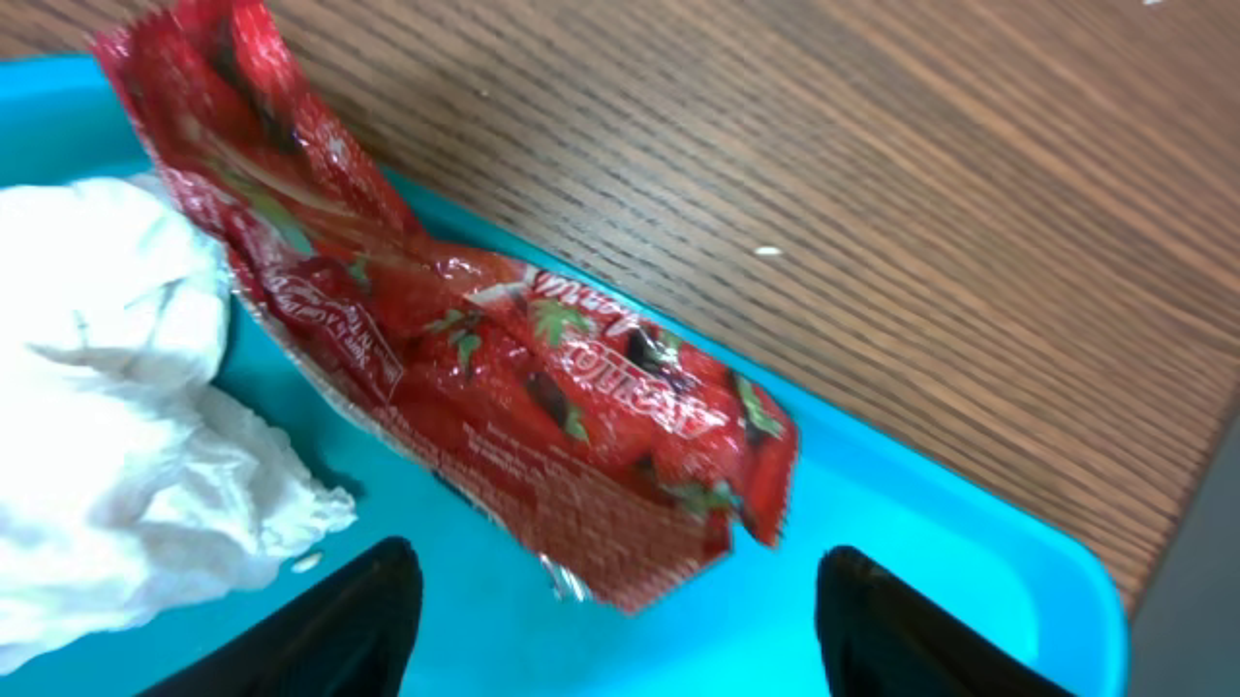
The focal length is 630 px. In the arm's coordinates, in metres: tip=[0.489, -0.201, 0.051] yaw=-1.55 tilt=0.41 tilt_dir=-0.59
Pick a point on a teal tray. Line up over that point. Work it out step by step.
Teal tray: at (721, 641)
Going straight down, the gripper lands at: (588, 518)
Error right in the picture: about 0.042 m
Error up in the picture: about -0.053 m
Picture right, in the arm's axes = (cos(yaw), sin(yaw)) = (cos(-1.55), sin(-1.55)) = (0.021, -1.000)
Picture up, in the arm's axes = (-sin(yaw), cos(yaw)) = (1.000, 0.021)
Move = error right * picture right + error up * picture up = 0.042 * (0.021, -1.000) + (-0.053) * (1.000, 0.021) = (-0.052, -0.043) m
Goal = tip + move = (0.489, -0.201) + (-0.052, -0.043) = (0.437, -0.244) m
Length of the move = sqrt((-0.052)^2 + (-0.043)^2) = 0.067 m
Already lined up (within 0.02 m)? 0.067 >= 0.02, so no
